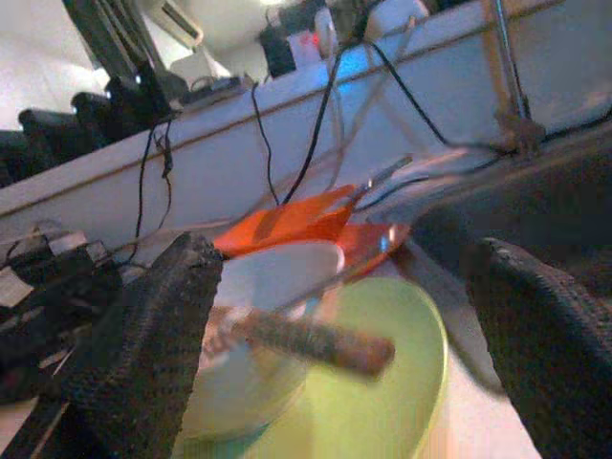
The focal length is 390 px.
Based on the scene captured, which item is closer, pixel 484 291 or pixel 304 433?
pixel 484 291

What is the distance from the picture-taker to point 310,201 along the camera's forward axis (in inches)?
21.13

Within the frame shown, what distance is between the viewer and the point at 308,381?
8.68 inches

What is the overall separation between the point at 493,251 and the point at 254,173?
539 millimetres

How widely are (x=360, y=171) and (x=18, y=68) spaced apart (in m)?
0.849

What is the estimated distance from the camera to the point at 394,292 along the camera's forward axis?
0.273 meters

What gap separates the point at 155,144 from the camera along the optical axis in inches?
23.11

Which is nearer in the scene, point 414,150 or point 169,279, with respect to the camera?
point 169,279

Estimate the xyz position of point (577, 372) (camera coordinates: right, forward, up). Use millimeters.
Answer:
(43, 61, -23)

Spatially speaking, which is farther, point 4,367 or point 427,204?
point 427,204

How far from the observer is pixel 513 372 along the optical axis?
7.9 centimetres

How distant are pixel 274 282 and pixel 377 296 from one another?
75 millimetres

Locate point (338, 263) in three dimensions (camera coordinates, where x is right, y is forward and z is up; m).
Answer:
(0.016, 0.206, -0.018)

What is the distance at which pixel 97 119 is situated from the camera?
0.648 m

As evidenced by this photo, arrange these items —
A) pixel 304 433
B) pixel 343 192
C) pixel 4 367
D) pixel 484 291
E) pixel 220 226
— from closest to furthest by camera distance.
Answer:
pixel 484 291
pixel 304 433
pixel 4 367
pixel 343 192
pixel 220 226

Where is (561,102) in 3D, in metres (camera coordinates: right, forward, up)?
(0.392, 0.590, 0.195)

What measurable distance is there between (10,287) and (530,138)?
736mm

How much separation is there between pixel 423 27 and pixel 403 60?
50 mm

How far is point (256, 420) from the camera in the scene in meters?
0.187

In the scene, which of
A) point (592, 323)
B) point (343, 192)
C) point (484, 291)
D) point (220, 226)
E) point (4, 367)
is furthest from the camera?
point (220, 226)

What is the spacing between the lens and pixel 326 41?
0.582 meters

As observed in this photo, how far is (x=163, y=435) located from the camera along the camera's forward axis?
0.068 m

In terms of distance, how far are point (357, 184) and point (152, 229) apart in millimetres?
341
